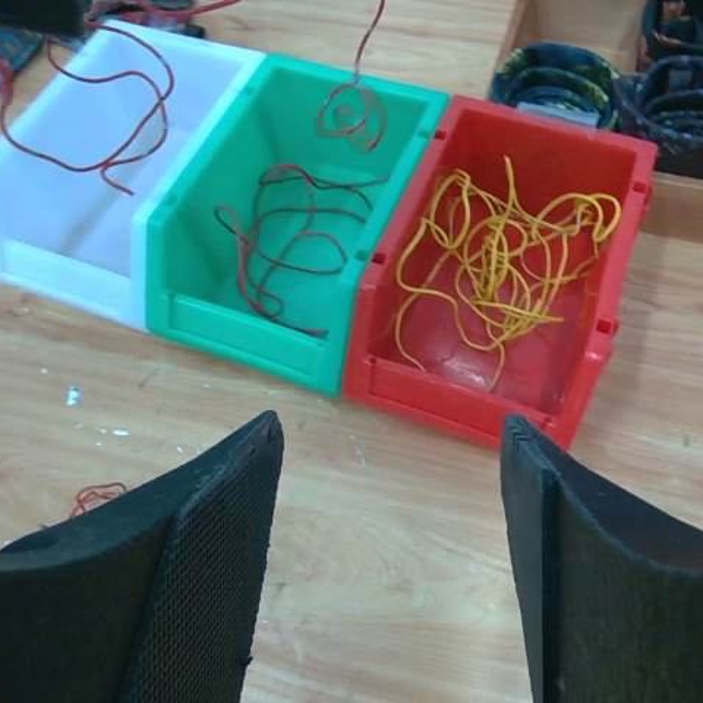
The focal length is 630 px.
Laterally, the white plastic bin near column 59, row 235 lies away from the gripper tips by 24 cm left.
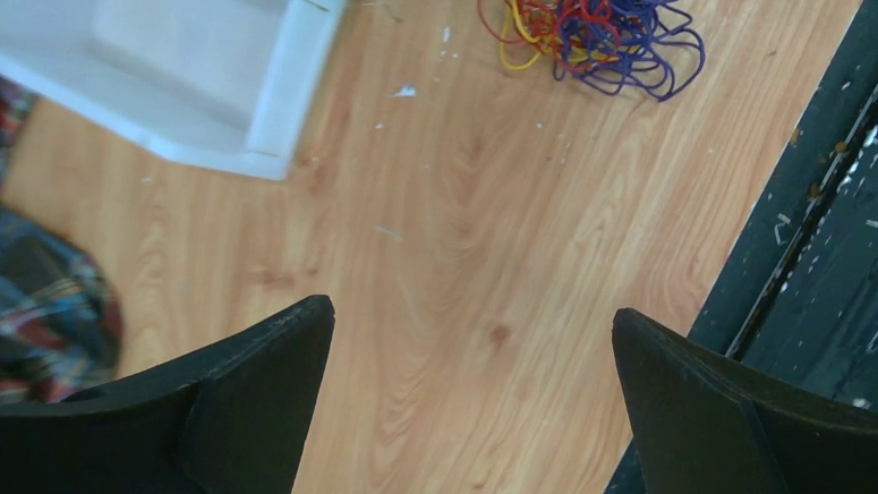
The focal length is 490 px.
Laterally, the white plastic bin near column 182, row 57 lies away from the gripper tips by 20 cm left.
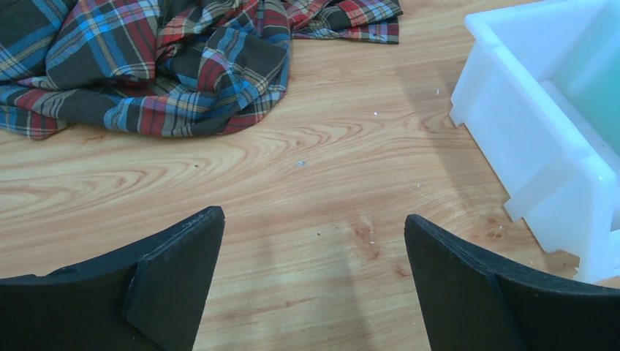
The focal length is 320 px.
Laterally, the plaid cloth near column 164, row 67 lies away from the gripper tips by 15 cm left.
